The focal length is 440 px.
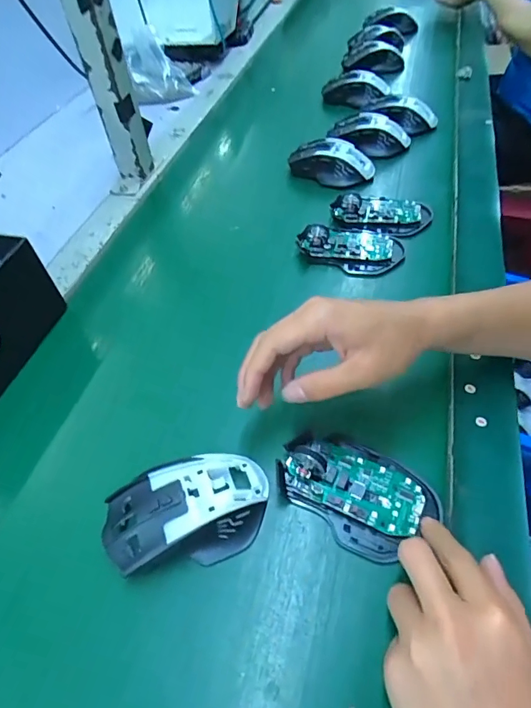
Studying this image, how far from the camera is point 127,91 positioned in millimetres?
555

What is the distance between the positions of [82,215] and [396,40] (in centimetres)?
73.0

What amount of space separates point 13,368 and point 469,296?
1.316ft

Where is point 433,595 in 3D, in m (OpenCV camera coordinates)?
(0.089, 0.129, 0.236)

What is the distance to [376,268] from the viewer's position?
1.568 ft

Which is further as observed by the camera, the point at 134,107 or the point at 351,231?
the point at 134,107

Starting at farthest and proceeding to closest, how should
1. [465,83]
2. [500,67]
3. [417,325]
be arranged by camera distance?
[500,67]
[465,83]
[417,325]

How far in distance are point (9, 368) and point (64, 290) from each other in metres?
0.12

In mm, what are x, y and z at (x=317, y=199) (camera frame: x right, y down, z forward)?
(71, -211, 606)

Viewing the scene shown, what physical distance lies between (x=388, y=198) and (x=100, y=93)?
14.83 inches

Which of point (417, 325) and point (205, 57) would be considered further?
point (205, 57)

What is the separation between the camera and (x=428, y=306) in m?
0.32

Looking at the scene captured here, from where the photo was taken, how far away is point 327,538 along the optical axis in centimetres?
30.9

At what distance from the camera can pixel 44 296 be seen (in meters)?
0.44

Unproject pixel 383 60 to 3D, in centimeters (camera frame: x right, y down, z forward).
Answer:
(21.5, -53.2, 80.5)

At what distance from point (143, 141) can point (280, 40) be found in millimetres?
729

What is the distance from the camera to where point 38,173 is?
0.68 meters

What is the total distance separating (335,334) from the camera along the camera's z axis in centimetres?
30.0

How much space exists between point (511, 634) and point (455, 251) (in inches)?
15.14

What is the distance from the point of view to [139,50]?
0.83m

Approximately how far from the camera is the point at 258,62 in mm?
1045

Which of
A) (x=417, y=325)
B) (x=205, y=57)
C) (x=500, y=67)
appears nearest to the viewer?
(x=417, y=325)

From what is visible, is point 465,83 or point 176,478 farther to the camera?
point 465,83
